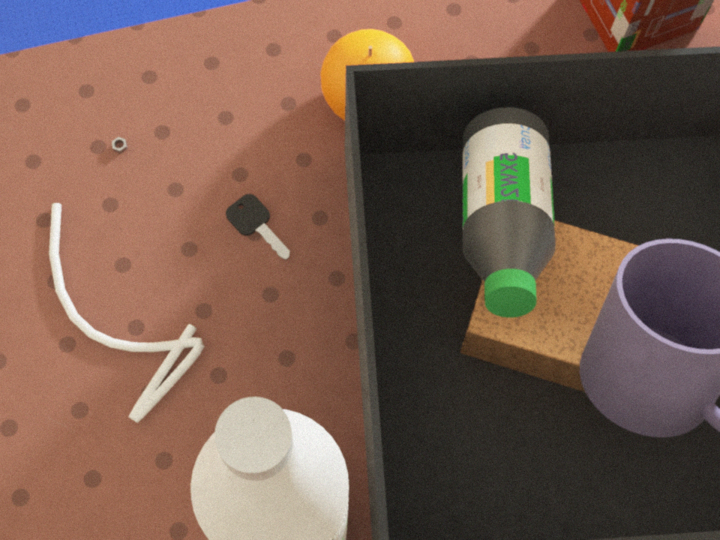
[INFO] depth reading for the nut near (116, 142): 82 cm
[INFO] the bottle near (270, 477)-to-key near (254, 222) depth gap: 34 cm
[INFO] sensor-to-point (361, 331) distance: 70 cm
